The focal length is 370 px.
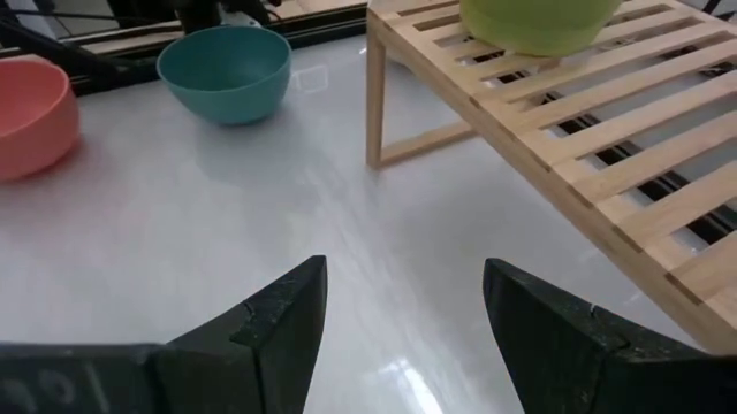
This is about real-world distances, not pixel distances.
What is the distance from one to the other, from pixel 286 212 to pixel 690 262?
336 mm

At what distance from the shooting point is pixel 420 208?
1.348 feet

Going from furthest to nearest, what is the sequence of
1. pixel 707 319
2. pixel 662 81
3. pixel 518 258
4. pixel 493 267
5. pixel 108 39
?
pixel 108 39
pixel 518 258
pixel 662 81
pixel 707 319
pixel 493 267

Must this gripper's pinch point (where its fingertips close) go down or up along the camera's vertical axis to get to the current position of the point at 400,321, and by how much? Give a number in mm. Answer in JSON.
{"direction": "down", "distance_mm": 80}

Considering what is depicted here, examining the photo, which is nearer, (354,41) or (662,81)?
(662,81)

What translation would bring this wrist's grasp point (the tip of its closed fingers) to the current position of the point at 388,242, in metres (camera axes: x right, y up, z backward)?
(0.006, -0.016, -0.271)

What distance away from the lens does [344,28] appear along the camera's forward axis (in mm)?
641

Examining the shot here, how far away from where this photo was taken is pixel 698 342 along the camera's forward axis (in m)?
0.16

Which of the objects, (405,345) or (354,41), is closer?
(405,345)

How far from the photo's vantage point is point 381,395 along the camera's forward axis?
0.28 m

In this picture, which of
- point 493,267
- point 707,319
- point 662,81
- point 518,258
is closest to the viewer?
point 493,267

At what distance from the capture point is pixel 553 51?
9.73 inches

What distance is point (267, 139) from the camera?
0.48 metres

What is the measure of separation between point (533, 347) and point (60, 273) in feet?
1.39

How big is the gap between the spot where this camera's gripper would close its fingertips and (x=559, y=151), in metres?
0.14

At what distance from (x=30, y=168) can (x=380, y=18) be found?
38.4cm

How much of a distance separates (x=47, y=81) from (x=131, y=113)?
0.293 feet

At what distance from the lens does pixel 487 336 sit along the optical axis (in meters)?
0.32

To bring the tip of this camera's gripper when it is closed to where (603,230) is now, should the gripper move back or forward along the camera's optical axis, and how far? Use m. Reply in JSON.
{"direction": "forward", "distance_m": 0.069}

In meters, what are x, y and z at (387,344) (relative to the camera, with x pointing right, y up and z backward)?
(0.013, -0.114, -0.311)

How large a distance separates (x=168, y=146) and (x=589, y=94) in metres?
0.45

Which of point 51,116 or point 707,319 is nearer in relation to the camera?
point 707,319

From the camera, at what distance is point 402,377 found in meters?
0.29

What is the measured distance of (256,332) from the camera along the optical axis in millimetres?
63

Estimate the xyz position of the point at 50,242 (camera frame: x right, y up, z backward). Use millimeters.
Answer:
(-321, -34, -368)

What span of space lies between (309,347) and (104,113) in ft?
1.84

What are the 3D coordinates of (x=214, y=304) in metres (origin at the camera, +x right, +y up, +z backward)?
(-0.141, -0.086, -0.333)
